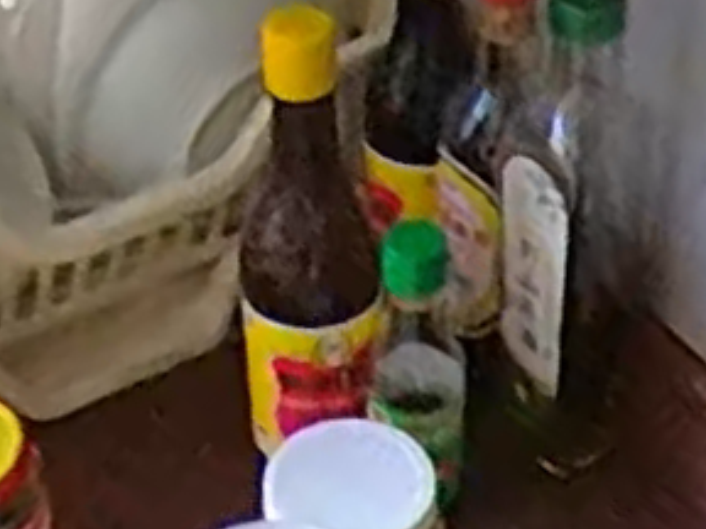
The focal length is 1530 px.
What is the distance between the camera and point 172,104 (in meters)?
0.792

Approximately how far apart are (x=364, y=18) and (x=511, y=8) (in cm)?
17.3

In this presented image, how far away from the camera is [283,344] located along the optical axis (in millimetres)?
719

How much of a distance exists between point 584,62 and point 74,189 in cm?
27.1

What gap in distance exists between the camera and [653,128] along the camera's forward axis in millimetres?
685

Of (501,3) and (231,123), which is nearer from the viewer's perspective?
(501,3)

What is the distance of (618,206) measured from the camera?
2.307 feet

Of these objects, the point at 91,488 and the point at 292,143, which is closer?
the point at 292,143

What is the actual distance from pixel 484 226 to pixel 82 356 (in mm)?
233

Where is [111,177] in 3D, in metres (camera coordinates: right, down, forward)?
(-0.126, -0.045, 0.791)

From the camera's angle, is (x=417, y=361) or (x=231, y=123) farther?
(x=231, y=123)

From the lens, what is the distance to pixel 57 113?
0.794 metres

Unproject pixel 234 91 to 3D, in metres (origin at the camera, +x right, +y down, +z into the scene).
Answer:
(-0.062, -0.090, 0.788)

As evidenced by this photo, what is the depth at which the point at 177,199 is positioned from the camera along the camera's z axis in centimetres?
79.3

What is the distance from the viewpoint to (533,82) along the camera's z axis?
0.712 m

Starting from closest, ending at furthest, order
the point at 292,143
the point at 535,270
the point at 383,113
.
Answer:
the point at 292,143 < the point at 535,270 < the point at 383,113

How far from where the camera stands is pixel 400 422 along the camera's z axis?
2.350 ft

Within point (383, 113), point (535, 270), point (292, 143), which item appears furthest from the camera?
point (383, 113)

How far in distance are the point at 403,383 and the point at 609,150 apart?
0.467ft

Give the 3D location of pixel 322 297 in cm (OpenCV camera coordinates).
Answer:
(-1.5, 1.6, 72.1)

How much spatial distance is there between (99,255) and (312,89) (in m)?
0.198

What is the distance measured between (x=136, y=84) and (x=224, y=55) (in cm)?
5.4

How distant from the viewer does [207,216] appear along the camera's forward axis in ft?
2.642
